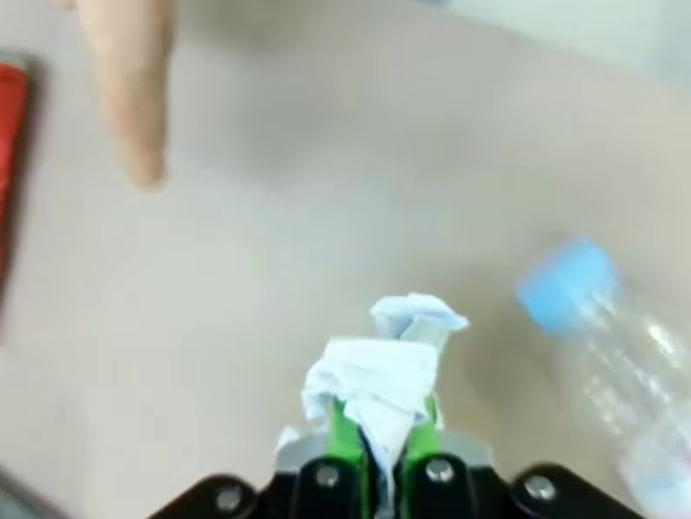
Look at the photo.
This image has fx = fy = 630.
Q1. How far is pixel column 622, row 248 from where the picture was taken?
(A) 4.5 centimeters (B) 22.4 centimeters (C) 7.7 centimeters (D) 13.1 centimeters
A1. (B) 22.4 centimeters

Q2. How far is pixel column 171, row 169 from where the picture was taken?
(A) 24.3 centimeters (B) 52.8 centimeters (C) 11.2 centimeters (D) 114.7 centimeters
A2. (A) 24.3 centimeters

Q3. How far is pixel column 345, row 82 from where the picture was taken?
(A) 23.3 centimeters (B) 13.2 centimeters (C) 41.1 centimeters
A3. (A) 23.3 centimeters

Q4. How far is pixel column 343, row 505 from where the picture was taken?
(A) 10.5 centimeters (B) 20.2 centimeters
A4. (A) 10.5 centimeters

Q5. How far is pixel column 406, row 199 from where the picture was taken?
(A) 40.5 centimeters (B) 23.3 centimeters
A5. (B) 23.3 centimeters

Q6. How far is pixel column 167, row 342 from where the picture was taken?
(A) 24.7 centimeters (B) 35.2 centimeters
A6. (A) 24.7 centimeters

